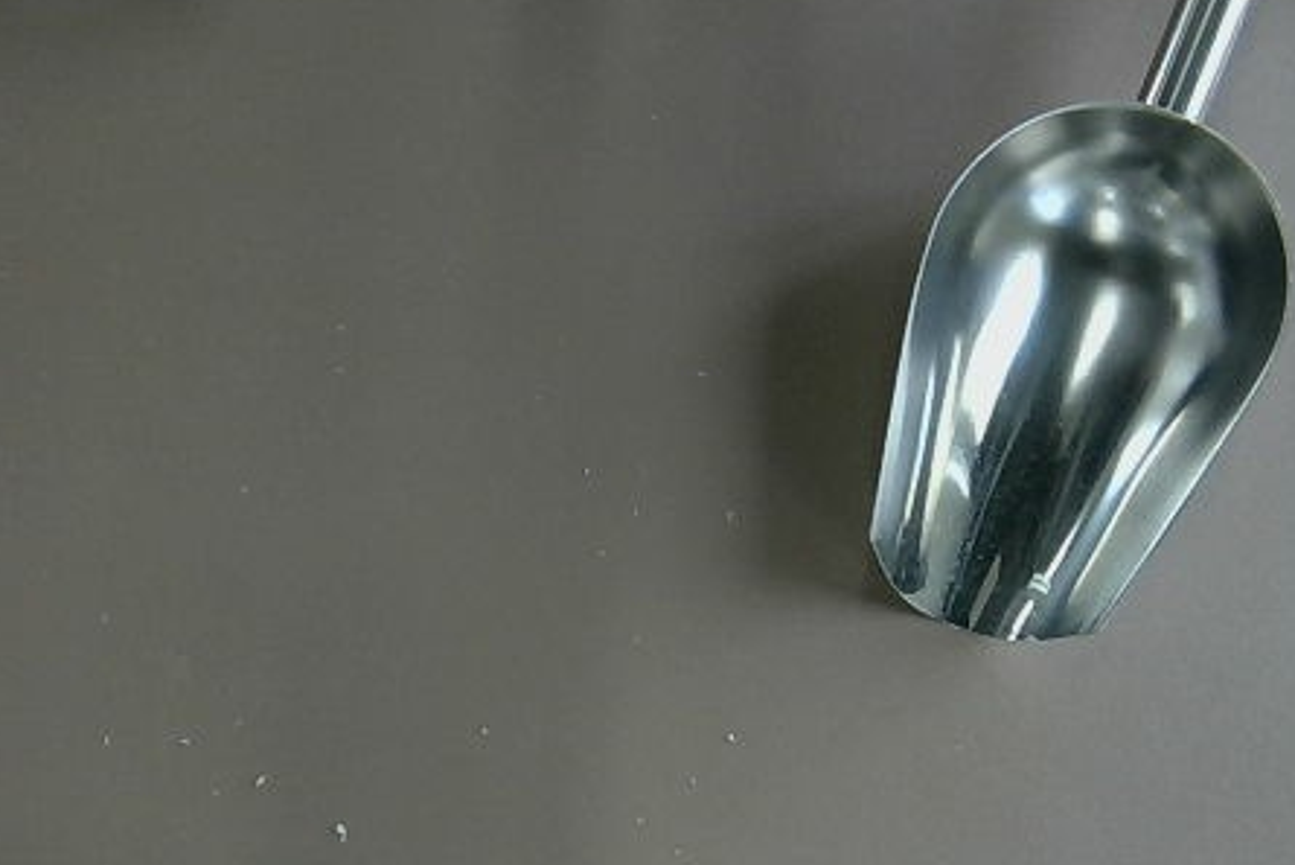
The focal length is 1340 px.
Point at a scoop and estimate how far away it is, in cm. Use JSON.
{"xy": [1101, 281], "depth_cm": 38.4}
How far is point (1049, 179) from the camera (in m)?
0.374
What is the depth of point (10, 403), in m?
0.392
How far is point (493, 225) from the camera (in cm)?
39.9
